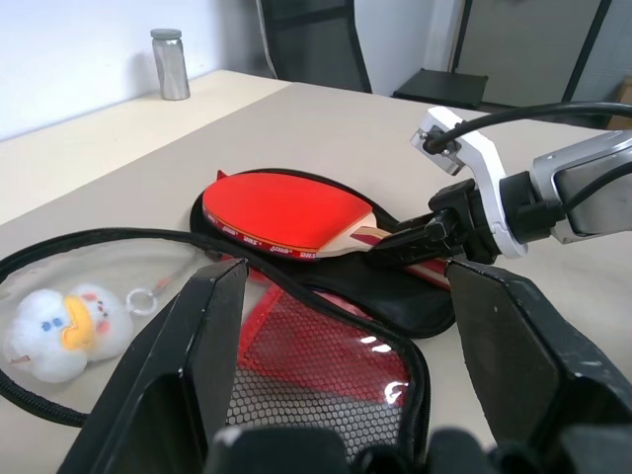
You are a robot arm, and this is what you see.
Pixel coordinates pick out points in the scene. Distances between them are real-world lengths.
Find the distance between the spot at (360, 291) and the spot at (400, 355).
Around 2.4 inches
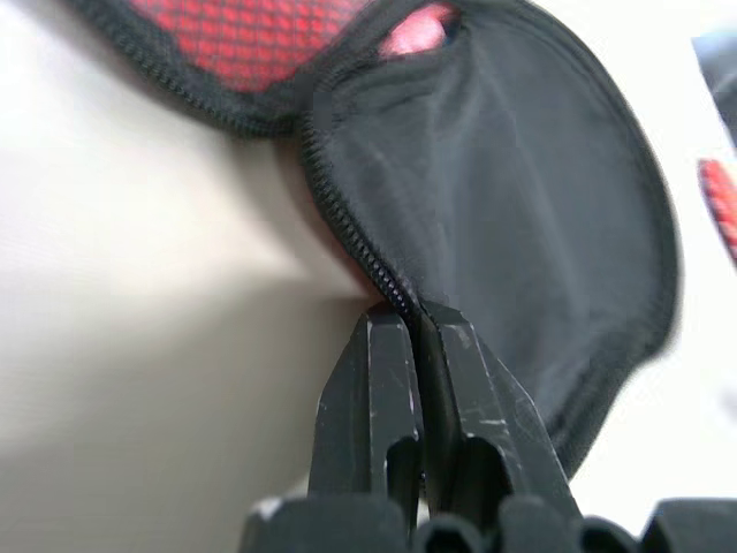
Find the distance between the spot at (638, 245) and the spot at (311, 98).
Around 7.7 inches
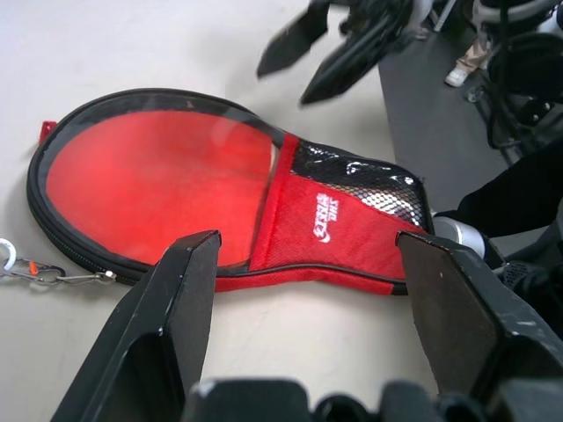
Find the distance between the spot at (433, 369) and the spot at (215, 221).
Around 6.2 inches
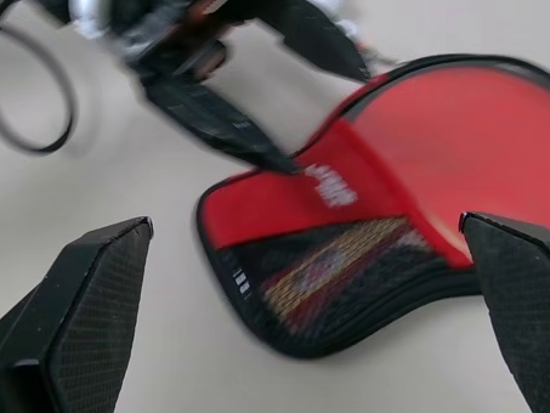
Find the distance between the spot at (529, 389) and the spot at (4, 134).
Around 13.3 inches
